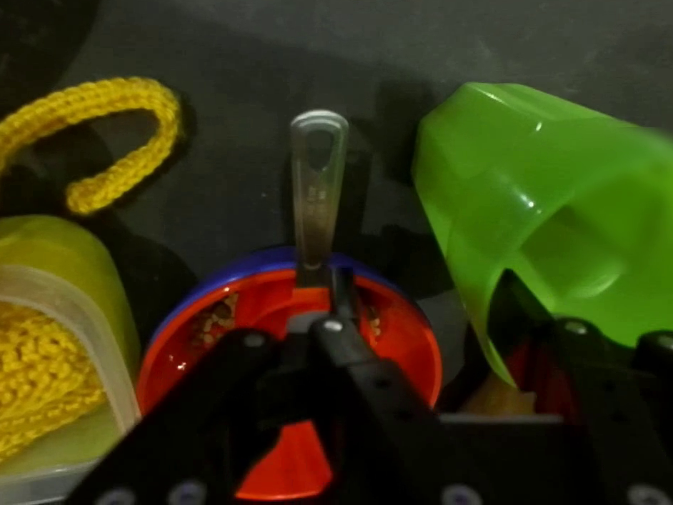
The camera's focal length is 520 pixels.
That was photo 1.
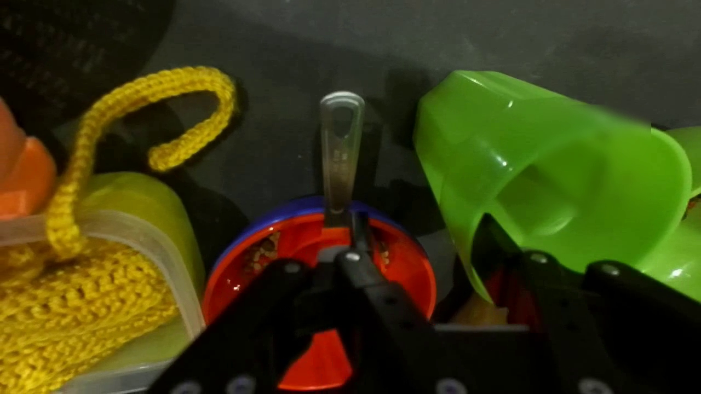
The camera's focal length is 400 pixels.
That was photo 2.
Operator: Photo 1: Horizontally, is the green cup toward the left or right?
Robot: Right
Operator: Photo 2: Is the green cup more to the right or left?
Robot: Right
